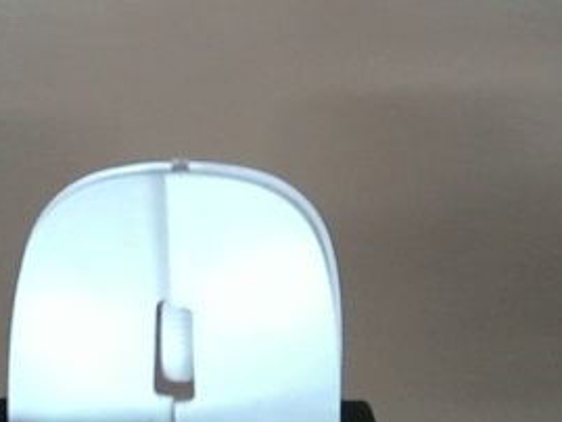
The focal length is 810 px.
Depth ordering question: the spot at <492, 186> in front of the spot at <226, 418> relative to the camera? no
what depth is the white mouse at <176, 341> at 0.144 meters
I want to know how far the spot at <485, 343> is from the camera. 0.302 meters
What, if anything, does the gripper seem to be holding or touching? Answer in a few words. Apparently a white computer mouse
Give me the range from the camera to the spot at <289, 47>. 0.269 meters
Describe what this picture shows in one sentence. A white computer mouse with a scroll wheel is seen up close against a plain brown surface, with small black parts just visible at the bottom edge.
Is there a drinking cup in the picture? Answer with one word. No
